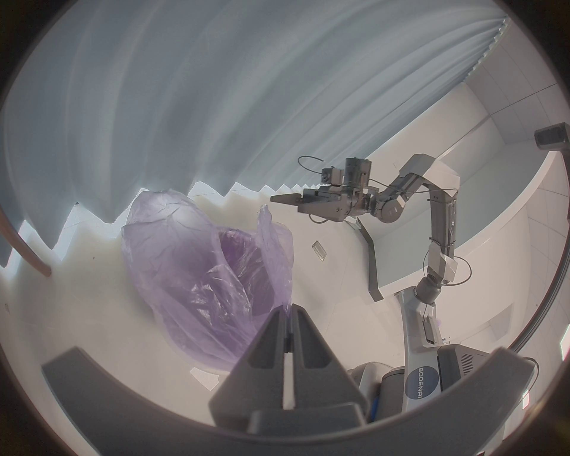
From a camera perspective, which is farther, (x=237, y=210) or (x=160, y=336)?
(x=237, y=210)

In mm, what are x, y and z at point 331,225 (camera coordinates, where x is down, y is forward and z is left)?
(-28, 1418, -438)

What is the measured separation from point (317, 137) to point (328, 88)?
261mm

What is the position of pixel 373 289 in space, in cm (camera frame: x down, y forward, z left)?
(53.9, 118.5, -77.2)

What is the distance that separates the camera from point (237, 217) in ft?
2.27

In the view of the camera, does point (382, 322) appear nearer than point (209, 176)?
No

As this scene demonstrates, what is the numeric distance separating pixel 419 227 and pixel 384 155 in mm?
984

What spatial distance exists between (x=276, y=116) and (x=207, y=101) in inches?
8.86

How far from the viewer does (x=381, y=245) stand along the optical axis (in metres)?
1.81

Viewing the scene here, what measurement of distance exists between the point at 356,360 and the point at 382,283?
74.2cm

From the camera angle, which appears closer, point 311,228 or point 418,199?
point 311,228

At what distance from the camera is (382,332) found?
1010 mm

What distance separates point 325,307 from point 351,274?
519mm

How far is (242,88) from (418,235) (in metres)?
1.92

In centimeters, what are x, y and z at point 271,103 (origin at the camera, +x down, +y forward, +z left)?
(-36.2, 37.2, 3.9)

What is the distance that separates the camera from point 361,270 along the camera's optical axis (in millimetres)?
1349

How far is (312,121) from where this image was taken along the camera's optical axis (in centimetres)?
52.9

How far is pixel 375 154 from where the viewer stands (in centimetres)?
168.0

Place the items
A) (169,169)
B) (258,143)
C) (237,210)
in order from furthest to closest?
(237,210), (258,143), (169,169)

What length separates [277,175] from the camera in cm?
78.1

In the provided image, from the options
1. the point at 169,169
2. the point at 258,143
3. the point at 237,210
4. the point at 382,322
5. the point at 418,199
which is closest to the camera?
the point at 169,169

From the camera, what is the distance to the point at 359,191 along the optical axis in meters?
0.28

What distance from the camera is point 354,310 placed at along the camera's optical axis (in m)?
0.91
